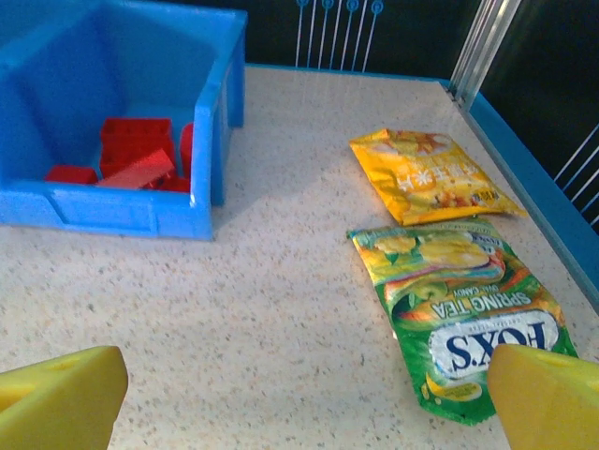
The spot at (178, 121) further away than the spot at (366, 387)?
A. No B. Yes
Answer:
B
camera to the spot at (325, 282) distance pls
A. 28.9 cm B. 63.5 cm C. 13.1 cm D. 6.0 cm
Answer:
A
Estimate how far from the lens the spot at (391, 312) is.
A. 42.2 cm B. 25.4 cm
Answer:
B
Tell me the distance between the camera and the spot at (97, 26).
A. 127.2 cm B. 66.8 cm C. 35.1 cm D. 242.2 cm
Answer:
C
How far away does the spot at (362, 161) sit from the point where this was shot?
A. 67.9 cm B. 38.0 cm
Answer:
B
